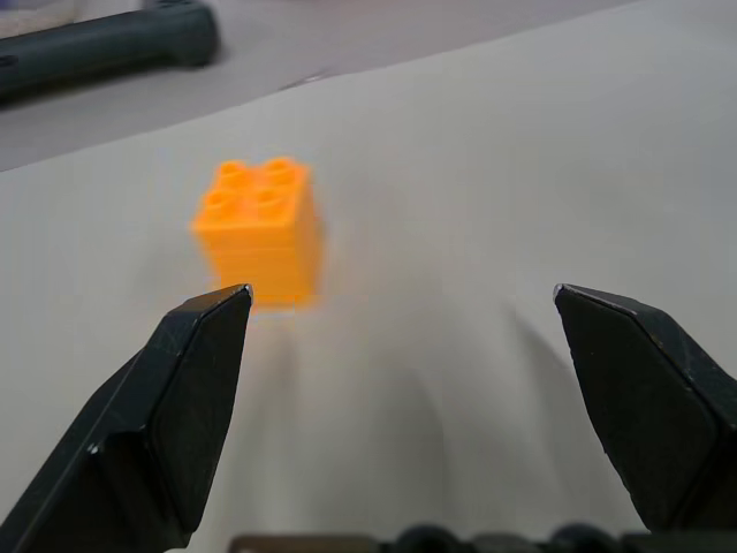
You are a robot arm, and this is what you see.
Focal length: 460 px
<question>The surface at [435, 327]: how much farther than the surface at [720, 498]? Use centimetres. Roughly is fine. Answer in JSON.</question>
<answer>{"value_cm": 8}</answer>
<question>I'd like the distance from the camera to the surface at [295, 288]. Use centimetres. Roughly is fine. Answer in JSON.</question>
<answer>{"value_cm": 15}</answer>
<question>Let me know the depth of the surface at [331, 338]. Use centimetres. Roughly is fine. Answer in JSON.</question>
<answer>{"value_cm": 14}</answer>
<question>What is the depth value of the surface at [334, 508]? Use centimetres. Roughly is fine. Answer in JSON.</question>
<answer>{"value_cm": 11}</answer>
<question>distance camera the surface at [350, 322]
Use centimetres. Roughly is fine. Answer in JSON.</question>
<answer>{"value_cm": 15}</answer>
